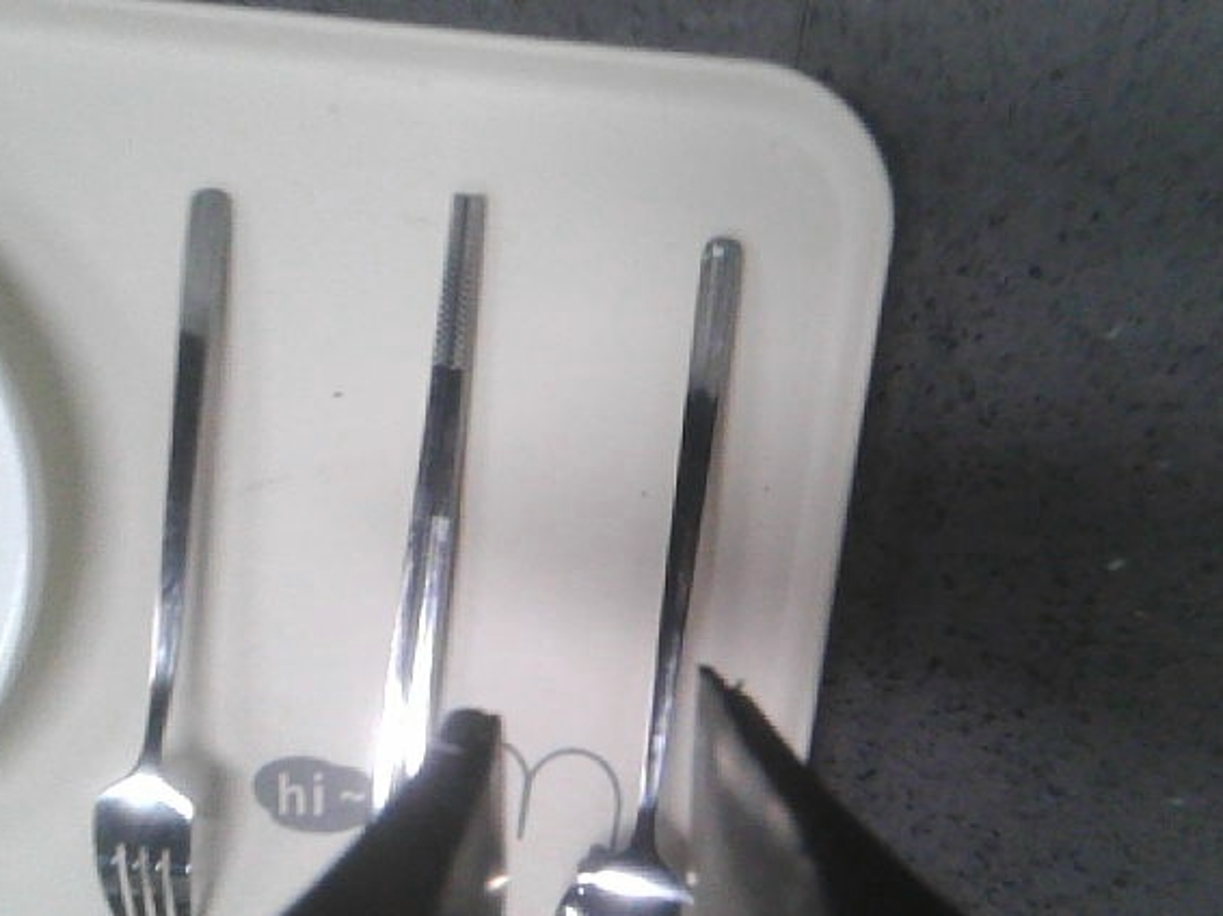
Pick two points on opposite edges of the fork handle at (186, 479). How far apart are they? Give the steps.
True span ≈ 12.6 cm
Edges: (167, 713), (212, 188)
Span in the image = √((212 - 167)² + (713 - 188)²) = 527 px
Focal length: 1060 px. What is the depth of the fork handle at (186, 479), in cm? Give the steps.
Distance = focal length · true span / span in the image = 1060 · 12.6 / 527 = 25.3 cm
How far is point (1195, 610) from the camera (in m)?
0.240
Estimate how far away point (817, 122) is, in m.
0.234
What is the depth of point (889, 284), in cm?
24.5
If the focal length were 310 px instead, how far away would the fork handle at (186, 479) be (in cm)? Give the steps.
Distance = focal length · true span / span in the image = 310 · 12.6 / 527 = 7.4 cm
